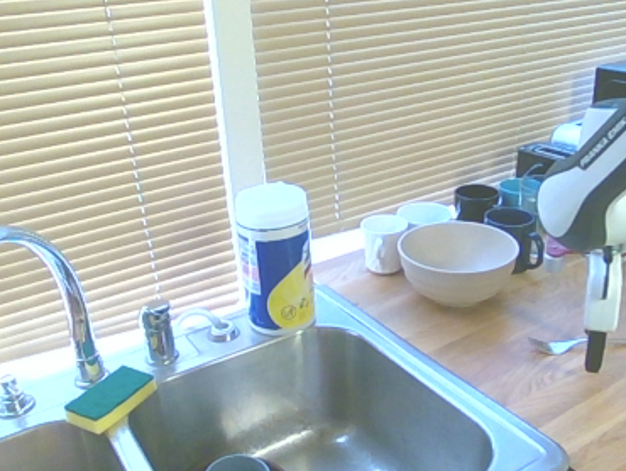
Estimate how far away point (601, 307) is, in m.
0.77
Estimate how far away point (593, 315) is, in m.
0.78
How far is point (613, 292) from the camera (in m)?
0.76
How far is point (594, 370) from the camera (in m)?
0.87
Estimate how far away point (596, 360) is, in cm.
85.6
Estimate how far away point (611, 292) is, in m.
0.76
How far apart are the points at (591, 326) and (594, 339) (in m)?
0.06
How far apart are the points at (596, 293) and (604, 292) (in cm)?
1.4
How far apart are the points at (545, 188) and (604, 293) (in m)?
0.16
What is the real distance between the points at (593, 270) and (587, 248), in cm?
10.8
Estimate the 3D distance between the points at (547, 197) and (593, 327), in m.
0.20
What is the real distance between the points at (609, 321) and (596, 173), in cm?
23.0
